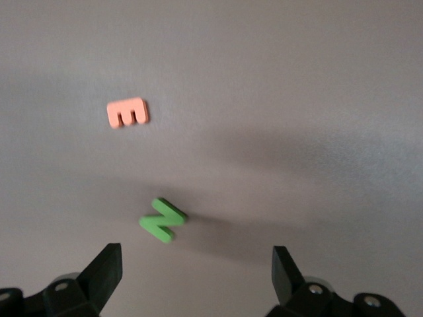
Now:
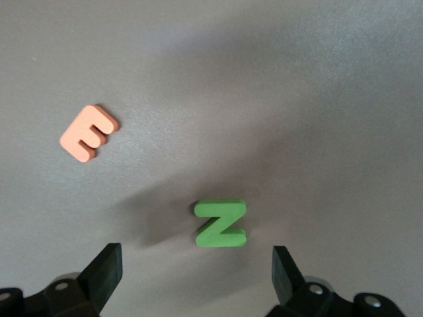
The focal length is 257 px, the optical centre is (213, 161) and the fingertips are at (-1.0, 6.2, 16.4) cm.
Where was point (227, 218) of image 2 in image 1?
[167, 220]
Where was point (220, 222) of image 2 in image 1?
[161, 219]
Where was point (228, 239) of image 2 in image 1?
[159, 232]
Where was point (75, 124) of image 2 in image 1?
[124, 102]
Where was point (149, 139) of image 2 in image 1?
[159, 141]
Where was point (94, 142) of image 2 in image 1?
[126, 120]
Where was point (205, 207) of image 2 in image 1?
[159, 203]
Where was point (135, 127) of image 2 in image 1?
[156, 129]
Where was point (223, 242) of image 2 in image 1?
[154, 232]
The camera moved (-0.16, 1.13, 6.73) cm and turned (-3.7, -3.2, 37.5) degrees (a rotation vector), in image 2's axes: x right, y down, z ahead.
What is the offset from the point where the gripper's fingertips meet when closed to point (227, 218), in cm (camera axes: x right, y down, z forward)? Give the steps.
Same point in image 1: (167, 220)
Lens distortion: small
Corrected for the turn = (167, 220) rotated by (3.7, 3.2, -37.5) degrees = (220, 215)
Disparity in x = 220 − 227 = -7 px, too small to triangulate
Estimated depth ≈ 15.8 cm
Right of the camera = (x − centre x) × depth ÷ focal length = (227 − 213) × 15.8 ÷ 257 = 0.9 cm
Down from the camera = (y − centre y) × depth ÷ focal length = (218 − 161) × 15.8 ÷ 257 = 3.5 cm
Offset = (right, down, depth) − fingertips = (0.9, 3.5, 15.8) − (-1.0, 6.2, 16.4) = (1.9, -2.7, -0.6) cm
Between the fingers? no
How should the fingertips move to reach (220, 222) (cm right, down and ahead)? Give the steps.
Same point in image 1: (161, 219)
Lens distortion: small
Corrected for the turn = (161, 219) rotated by (3.7, 3.2, -37.5) degrees = (215, 217)
Disparity in x = 215 − 220 = -5 px, too small to triangulate
Estimated depth ≈ 15.9 cm
Right of the camera = (x − centre x) × depth ÷ focal length = (220 − 213) × 15.9 ÷ 257 = 0.4 cm
Down from the camera = (y − centre y) × depth ÷ focal length = (222 − 161) × 15.9 ÷ 257 = 3.8 cm
Offset = (right, down, depth) − fingertips = (0.4, 3.8, 15.9) − (-1.0, 6.2, 16.4) = (1.4, -2.4, -0.5) cm
Between the fingers? no
